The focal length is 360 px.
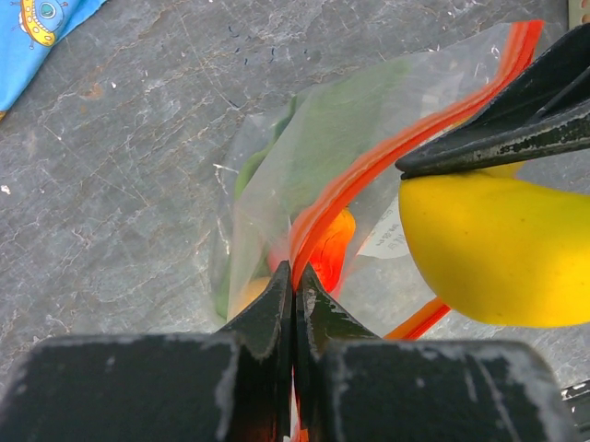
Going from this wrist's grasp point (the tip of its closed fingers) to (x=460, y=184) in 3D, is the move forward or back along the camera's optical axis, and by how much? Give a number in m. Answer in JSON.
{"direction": "back", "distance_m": 0.056}

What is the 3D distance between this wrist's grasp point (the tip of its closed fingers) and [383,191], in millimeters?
226

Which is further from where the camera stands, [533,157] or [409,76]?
[409,76]

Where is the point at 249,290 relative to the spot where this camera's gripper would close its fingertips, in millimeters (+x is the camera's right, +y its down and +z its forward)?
(-47, 48, 197)

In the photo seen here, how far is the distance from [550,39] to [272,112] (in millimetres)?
288

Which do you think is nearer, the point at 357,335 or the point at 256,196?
the point at 357,335

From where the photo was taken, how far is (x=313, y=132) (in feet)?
1.14

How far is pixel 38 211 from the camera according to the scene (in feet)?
1.12

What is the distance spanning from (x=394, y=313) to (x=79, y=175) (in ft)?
1.10

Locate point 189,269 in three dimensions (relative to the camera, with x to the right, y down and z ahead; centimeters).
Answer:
(-10.8, 4.8, 34.9)

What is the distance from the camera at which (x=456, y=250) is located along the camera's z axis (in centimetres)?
8.2

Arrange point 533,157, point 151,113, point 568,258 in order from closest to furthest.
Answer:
point 568,258
point 533,157
point 151,113

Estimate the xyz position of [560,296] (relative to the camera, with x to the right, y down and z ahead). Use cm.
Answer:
(4.8, 1.4, 6.6)

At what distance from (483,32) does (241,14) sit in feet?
0.78

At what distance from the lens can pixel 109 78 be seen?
0.34 metres

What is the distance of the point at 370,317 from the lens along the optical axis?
1.172ft

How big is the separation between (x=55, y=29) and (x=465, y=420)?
42.2 cm

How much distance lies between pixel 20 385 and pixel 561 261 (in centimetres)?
8.1

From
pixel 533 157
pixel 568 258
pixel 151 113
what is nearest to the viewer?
pixel 568 258

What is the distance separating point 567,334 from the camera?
36.6 cm

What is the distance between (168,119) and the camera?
34.4cm

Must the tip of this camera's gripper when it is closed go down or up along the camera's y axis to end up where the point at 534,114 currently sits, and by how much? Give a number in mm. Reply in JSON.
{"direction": "up", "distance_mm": 50}

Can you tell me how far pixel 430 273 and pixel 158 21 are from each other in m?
0.36

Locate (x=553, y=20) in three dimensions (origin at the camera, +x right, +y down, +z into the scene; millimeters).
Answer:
(253, -200, 356)

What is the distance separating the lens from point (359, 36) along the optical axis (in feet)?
1.15

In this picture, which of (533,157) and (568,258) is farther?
(533,157)

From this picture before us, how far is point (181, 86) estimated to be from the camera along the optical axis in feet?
1.13
